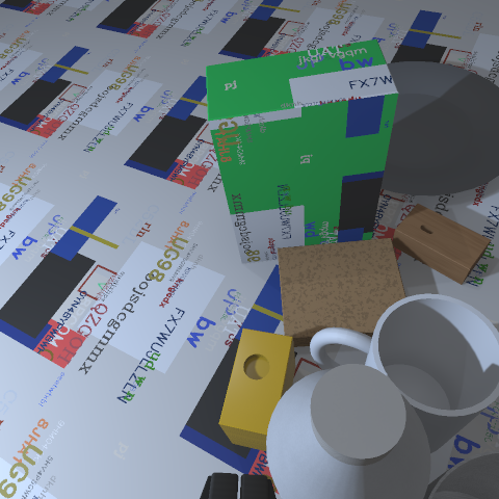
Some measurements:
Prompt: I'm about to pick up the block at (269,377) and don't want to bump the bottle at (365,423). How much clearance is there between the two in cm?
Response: 0.7

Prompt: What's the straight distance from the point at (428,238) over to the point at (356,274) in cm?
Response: 6.8

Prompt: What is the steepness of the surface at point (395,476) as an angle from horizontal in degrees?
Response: 61

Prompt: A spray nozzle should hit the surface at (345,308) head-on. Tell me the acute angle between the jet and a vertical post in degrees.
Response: 0

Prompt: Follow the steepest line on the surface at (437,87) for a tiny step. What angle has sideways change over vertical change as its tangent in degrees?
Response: 69

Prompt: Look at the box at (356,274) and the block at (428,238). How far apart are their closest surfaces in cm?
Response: 0.6

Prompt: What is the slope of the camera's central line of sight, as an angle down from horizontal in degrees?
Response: 56

